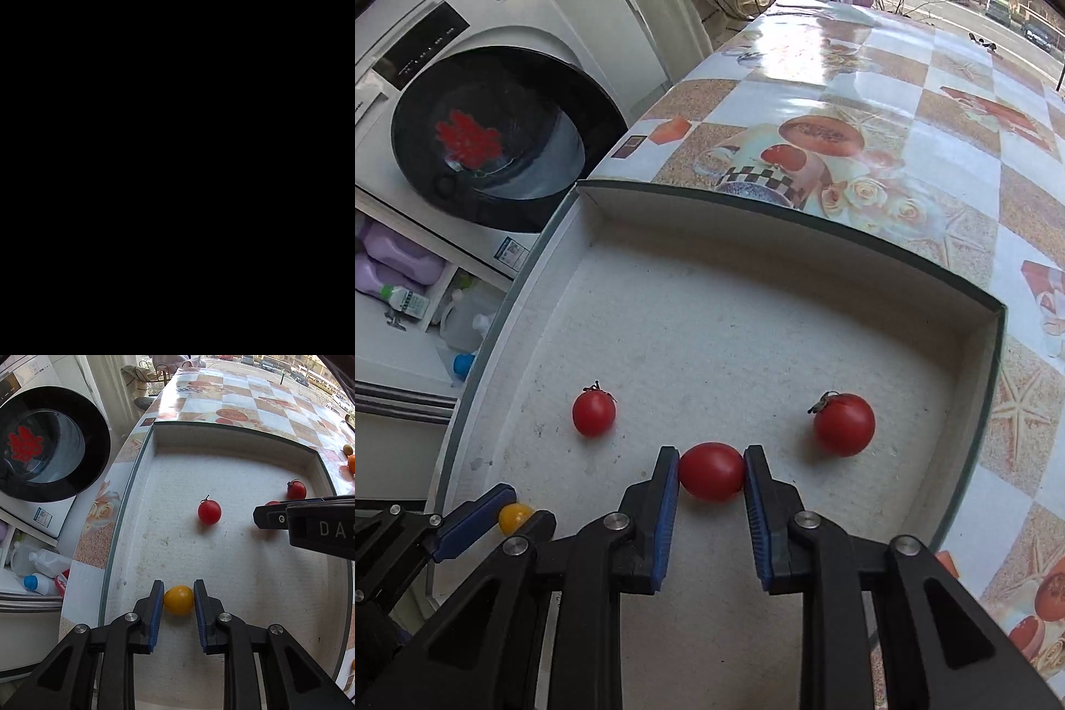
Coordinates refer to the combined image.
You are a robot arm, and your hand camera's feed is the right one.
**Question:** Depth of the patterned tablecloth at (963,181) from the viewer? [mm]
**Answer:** approx. 133 millimeters

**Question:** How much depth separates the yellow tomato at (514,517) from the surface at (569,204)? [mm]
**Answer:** approx. 27 millimeters

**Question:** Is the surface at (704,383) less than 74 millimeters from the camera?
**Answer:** nope

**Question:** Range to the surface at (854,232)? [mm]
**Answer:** approx. 108 millimeters

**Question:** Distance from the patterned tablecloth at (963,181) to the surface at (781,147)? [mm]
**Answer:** approx. 110 millimeters

